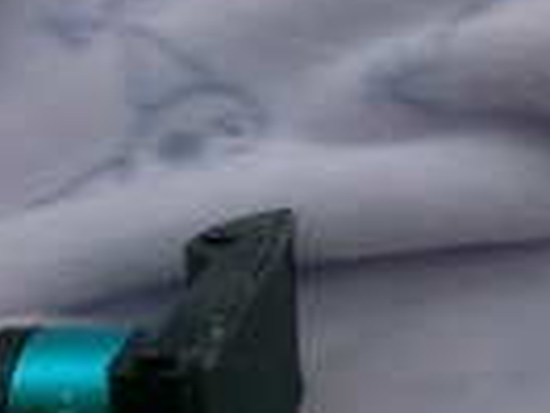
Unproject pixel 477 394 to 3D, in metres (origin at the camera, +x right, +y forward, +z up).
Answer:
(0.021, 0.092, -0.020)

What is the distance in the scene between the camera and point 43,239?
0.103m

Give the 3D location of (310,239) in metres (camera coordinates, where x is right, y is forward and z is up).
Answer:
(0.004, 0.099, -0.004)

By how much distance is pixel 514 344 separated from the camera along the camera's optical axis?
0.094 m

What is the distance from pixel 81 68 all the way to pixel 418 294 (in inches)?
2.09

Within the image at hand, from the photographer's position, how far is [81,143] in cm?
11.4

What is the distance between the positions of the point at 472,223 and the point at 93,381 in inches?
1.67

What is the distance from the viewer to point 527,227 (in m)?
0.096

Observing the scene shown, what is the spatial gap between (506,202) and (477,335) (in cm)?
1.5

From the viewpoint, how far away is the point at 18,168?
11.3 cm

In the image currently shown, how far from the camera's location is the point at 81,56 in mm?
123

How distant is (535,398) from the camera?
0.092m

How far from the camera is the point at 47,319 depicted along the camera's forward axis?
0.330 feet

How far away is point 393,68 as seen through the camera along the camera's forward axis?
107mm

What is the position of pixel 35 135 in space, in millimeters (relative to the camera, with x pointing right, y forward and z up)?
(-28, 116, 8)
